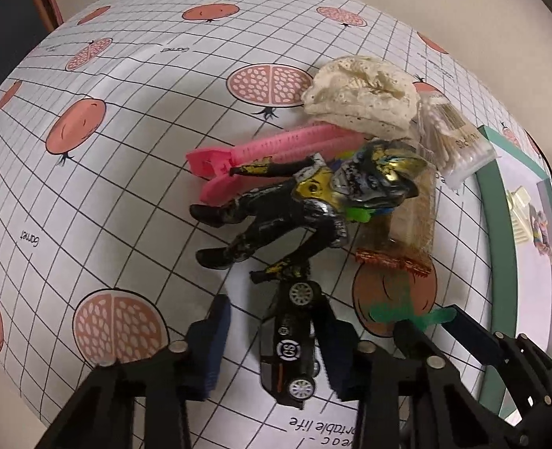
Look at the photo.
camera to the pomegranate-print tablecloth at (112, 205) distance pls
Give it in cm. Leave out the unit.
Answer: 13.2
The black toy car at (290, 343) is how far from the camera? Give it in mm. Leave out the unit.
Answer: 87
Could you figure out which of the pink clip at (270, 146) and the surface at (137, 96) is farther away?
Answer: surface at (137, 96)
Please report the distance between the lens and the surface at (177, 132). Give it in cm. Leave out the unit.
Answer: 15.2
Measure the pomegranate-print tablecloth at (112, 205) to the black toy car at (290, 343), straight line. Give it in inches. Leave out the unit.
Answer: 5.3
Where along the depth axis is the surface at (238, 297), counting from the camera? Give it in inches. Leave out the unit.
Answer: 5.0
